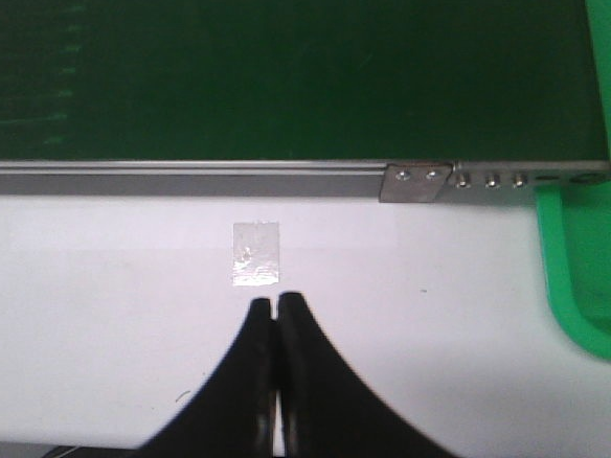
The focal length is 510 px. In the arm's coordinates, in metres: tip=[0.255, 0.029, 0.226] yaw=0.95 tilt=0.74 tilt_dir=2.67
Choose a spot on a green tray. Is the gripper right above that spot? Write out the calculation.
Green tray: at (574, 212)
Going straight down, the gripper lands at: (329, 370)
Offset right in the picture ≈ 0.154 m
Offset up in the picture ≈ 0.087 m
Picture right, in the arm's axes = (cos(yaw), sin(yaw)) = (cos(0.95), sin(0.95)) = (0.582, 0.813)
Picture up, in the arm's axes = (-sin(yaw), cos(yaw)) = (-0.813, 0.582)
Move = offset right × picture right + offset up × picture up = 0.154 × (0.582, 0.813) + 0.087 × (-0.813, 0.582) = (0.019, 0.176) m
Target = tip + move = (0.255, 0.029) + (0.019, 0.176) = (0.274, 0.205) m
Distance to move = √(0.019² + 0.176²) = 0.177 m
Lined up (within 0.02 m)? 0.177 ≥ 0.02, so no
